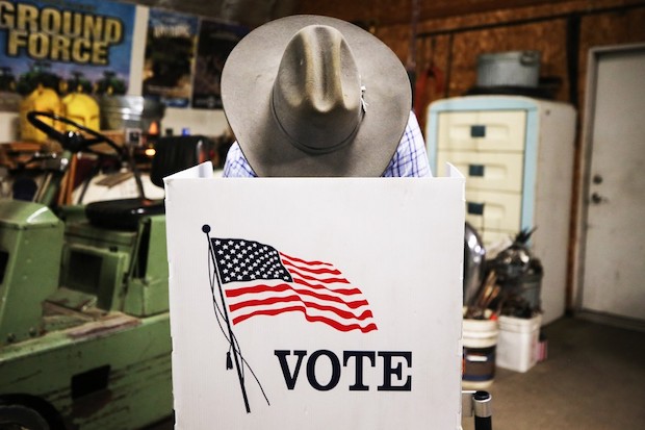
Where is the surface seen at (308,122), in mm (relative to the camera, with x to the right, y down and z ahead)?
(-31, -204, 1356)

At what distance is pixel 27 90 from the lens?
14.8ft

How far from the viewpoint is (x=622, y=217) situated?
15.3 ft

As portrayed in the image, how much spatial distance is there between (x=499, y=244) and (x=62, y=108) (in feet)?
10.8

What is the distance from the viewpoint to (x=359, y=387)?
1185mm

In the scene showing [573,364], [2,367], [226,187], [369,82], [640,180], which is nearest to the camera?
[226,187]

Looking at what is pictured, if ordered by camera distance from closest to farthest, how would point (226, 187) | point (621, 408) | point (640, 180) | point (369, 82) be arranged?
point (226, 187)
point (369, 82)
point (621, 408)
point (640, 180)

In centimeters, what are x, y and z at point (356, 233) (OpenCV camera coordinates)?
(6, 4, 116)

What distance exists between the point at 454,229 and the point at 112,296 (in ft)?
6.35

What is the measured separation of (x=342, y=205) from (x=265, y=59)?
57 centimetres

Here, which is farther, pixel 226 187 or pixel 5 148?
pixel 5 148

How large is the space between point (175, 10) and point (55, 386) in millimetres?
3987

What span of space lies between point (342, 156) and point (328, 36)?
28 cm

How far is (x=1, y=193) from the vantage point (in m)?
4.35

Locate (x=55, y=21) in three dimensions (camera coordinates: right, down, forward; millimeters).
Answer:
(-1991, -1444, 4602)

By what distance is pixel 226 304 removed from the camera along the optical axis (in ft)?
3.82

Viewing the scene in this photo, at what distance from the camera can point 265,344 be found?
3.86 feet

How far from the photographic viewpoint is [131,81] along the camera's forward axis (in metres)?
5.14

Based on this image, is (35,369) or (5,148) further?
(5,148)

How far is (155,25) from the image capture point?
17.2ft

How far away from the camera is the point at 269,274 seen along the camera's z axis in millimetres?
1154

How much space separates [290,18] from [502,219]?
3170mm
